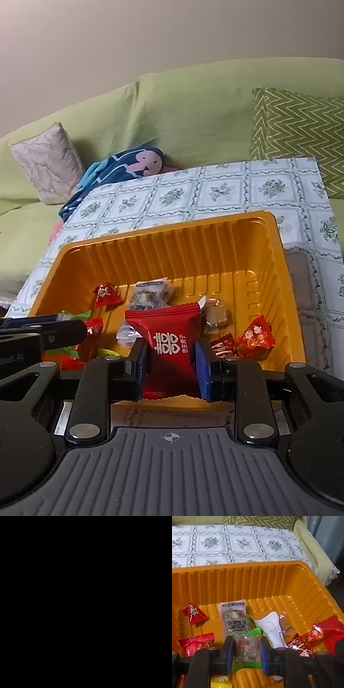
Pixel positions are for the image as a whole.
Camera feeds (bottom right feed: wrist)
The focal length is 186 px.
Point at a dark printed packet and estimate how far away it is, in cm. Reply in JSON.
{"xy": [234, 618], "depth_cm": 27.7}
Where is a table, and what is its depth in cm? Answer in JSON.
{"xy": [208, 542], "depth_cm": 44.9}
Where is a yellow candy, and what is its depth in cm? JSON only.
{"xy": [222, 683], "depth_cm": 21.7}
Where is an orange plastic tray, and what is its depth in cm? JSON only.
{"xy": [228, 577], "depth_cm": 30.1}
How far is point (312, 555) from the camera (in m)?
0.928
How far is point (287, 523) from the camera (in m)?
1.047
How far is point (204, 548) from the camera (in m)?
0.430
